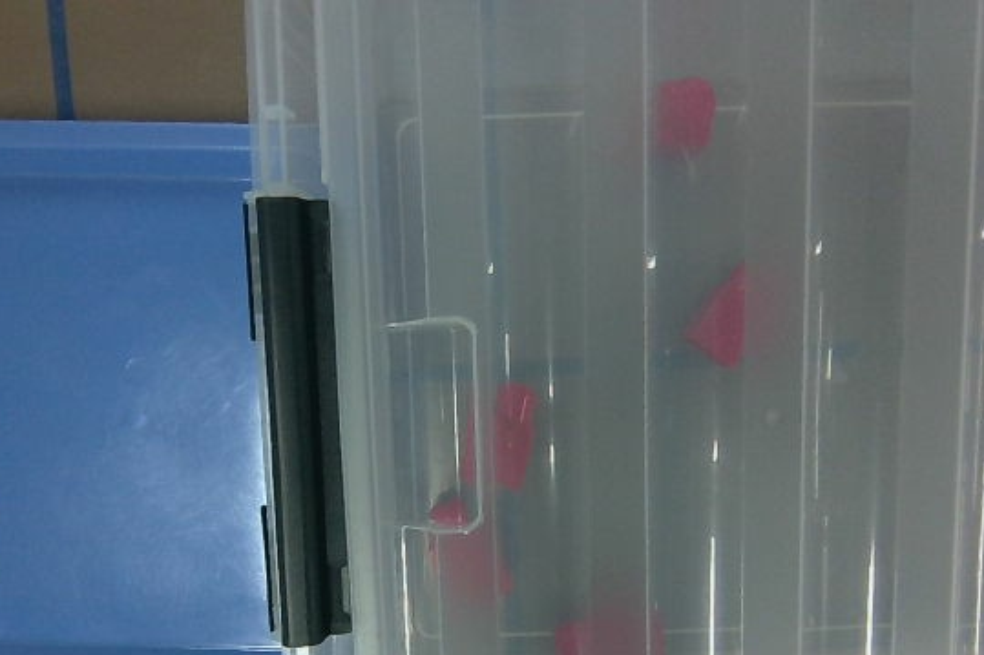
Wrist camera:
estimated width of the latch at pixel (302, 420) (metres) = 0.028
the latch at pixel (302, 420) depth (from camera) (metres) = 0.324
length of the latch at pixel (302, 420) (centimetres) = 17.0
